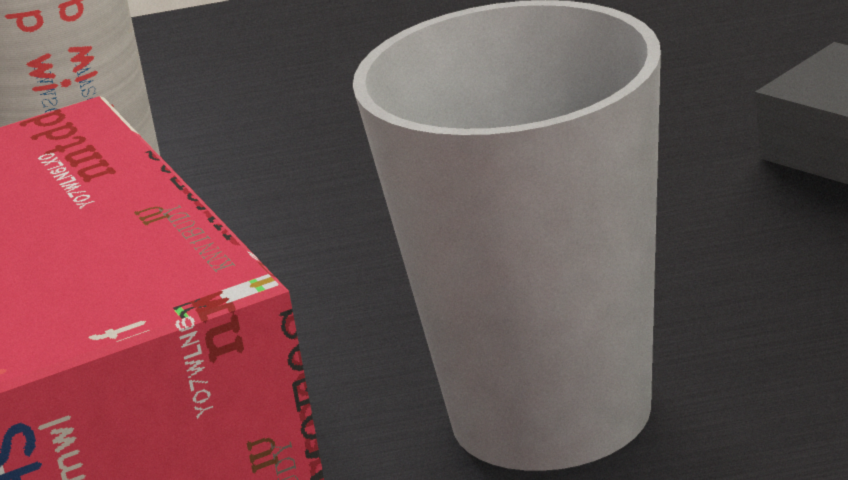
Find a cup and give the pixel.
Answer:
(526, 218)

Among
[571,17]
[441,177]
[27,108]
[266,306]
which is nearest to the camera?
[266,306]

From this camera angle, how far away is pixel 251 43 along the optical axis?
0.84 metres

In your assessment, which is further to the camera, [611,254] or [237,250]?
[611,254]

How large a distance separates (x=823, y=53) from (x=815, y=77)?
0.054ft

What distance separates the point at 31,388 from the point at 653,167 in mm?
315

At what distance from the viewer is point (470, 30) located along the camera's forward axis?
0.59 meters

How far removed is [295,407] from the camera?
0.28m

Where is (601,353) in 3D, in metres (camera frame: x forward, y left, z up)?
(0.572, -0.043, -0.027)

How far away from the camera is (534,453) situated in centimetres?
58.5

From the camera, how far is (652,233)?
0.57 meters

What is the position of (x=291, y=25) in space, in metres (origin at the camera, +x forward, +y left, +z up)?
(0.853, 0.048, 0.077)

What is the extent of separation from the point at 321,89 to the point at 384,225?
4.11 inches

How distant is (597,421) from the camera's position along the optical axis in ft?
1.91

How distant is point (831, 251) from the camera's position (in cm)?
66.2

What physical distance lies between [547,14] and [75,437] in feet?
1.10

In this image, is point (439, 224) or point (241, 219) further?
point (241, 219)

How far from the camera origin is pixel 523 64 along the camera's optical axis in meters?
0.60
